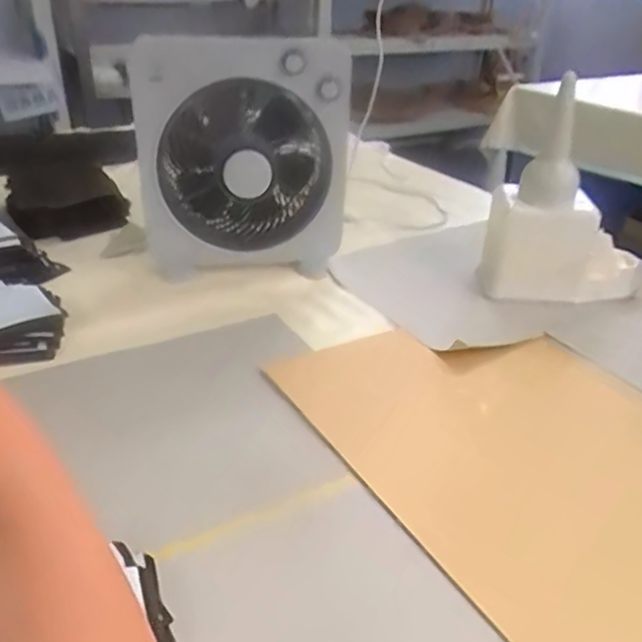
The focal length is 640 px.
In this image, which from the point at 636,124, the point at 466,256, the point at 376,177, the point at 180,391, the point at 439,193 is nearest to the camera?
the point at 180,391

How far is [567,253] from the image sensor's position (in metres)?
1.047

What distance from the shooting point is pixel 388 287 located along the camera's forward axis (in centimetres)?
127.3

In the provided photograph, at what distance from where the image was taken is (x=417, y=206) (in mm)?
1443

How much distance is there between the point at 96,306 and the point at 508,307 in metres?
0.671

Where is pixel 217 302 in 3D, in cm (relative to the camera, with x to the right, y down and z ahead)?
(-16.9, -3.0, 104.8)

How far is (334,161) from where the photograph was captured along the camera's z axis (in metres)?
1.017

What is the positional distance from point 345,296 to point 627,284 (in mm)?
449

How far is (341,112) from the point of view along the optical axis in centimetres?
100.7

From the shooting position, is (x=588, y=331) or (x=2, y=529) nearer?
(x=2, y=529)

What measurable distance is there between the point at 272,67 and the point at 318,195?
8.23 inches

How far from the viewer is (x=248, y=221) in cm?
106.3

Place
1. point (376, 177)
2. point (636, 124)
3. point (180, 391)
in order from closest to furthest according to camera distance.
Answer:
point (180, 391), point (376, 177), point (636, 124)

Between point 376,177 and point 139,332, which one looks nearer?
point 139,332

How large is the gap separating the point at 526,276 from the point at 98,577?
103.7 cm

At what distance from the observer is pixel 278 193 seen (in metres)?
1.061

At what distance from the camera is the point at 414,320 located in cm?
124.9

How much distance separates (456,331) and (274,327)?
0.366 meters

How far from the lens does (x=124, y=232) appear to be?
1.161m

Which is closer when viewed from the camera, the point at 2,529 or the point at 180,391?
the point at 2,529

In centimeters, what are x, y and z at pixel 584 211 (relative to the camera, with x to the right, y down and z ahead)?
(39.3, -16.4, 95.5)

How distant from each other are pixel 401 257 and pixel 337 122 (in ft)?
1.093

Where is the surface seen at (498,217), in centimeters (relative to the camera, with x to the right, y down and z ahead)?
(31.8, -18.5, 115.1)
